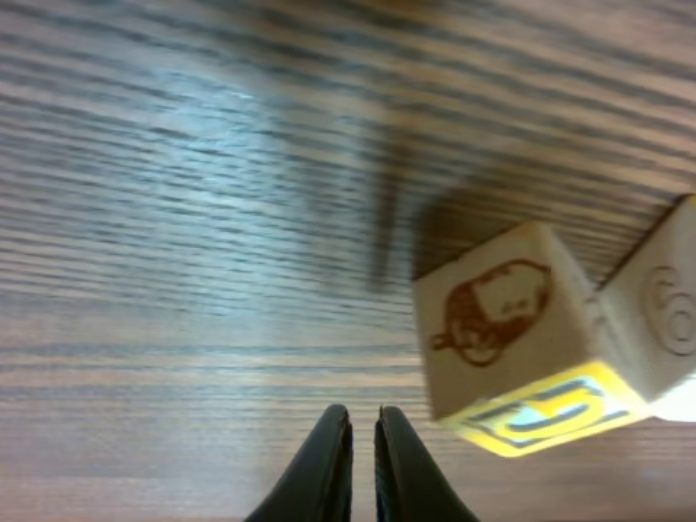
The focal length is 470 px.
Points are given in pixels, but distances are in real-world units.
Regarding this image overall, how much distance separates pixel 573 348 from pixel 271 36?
6.2 centimetres

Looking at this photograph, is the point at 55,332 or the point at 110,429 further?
the point at 110,429

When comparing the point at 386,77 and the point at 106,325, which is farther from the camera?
the point at 106,325

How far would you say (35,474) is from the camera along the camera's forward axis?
0.180 metres

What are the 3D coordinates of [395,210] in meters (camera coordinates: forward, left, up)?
(0.084, -0.009, 0.009)

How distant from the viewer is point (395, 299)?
0.341ft

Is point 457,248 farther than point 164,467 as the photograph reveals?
No

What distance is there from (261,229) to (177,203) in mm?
15

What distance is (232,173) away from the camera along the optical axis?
0.251 ft

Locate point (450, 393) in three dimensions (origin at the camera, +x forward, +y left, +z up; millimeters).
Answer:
(84, -18, -24)

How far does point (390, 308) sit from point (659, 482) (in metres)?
0.214

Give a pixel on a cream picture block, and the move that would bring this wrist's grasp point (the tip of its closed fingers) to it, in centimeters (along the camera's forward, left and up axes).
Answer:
[503, 326], offset (-1.4, -2.4, 2.3)

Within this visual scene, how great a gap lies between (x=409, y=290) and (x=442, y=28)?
0.182ft

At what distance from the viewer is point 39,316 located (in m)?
0.104

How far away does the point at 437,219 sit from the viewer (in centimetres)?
8.6

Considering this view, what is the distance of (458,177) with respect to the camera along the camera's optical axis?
7.9 centimetres

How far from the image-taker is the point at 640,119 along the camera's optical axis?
71 millimetres

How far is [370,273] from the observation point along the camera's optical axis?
0.097m
